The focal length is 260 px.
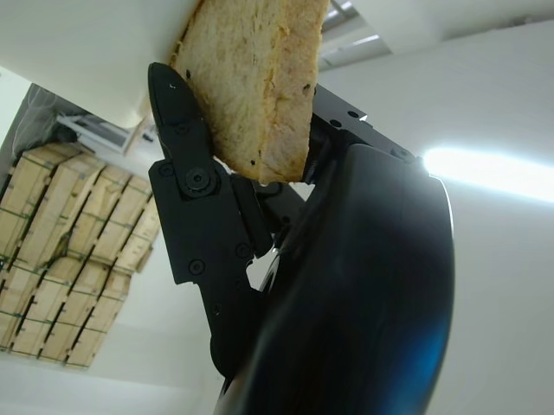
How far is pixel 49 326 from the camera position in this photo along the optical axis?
9.136 feet

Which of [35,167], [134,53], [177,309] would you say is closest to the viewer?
[134,53]

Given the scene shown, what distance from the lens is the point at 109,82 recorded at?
0.12 meters

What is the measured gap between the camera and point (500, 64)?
2.02m

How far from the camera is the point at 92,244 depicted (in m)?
2.91

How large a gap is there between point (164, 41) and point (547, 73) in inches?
106.32

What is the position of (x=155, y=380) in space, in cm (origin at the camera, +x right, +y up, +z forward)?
(-148.8, -229.6, 336.8)

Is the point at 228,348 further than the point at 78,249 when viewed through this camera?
No

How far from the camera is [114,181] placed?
282.2 centimetres

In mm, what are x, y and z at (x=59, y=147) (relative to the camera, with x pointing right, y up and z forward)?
(-2184, 593, 2682)

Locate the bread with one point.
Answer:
(252, 78)

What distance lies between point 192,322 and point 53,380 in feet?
5.35

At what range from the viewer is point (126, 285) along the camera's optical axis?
122.91 inches

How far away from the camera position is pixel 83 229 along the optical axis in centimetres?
282.4

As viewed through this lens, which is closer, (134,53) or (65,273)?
(134,53)

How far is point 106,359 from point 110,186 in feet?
6.93

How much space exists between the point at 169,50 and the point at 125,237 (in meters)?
3.40

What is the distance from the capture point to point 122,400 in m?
3.11
